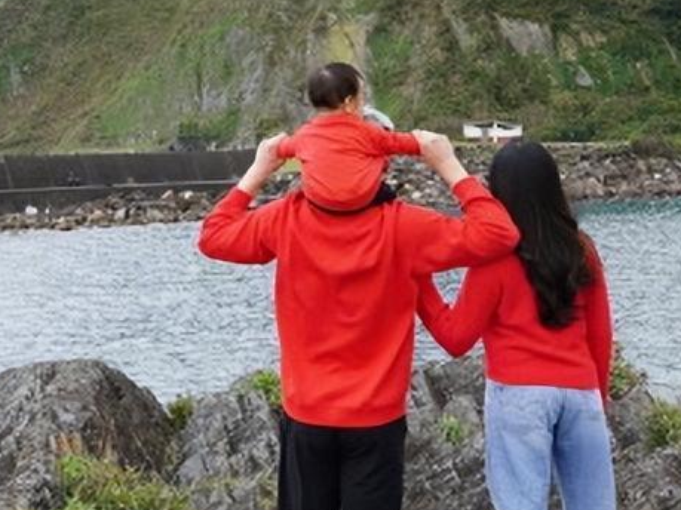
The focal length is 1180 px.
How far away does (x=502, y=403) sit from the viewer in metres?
5.26

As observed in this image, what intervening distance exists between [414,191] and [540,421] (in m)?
44.6

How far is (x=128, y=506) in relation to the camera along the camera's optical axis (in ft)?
26.2

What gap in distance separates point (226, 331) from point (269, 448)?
13.6 m

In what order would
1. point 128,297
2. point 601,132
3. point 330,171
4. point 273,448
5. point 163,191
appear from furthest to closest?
point 601,132, point 163,191, point 128,297, point 273,448, point 330,171

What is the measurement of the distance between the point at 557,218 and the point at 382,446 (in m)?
1.21

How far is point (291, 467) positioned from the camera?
16.3ft

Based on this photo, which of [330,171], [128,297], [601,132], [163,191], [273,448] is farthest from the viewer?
[601,132]

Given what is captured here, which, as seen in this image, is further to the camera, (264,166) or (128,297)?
(128,297)

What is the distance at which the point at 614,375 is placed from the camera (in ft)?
40.6

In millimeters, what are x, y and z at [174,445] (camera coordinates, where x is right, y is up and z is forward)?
(-1425, -1631, 9980)

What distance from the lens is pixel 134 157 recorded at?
60005 millimetres

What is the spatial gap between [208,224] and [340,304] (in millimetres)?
719

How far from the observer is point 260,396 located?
34.2 feet

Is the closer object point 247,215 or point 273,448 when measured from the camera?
point 247,215

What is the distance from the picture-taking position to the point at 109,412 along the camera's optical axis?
9724 mm

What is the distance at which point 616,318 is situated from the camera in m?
22.7

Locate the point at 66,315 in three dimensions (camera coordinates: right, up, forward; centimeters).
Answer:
(-611, -134, 2584)

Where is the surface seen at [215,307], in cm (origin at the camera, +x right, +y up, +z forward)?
(-281, -119, 2632)

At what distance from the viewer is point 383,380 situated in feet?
15.8

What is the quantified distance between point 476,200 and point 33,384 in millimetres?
5873

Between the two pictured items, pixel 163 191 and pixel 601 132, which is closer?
pixel 163 191

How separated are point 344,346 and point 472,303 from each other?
0.67 m
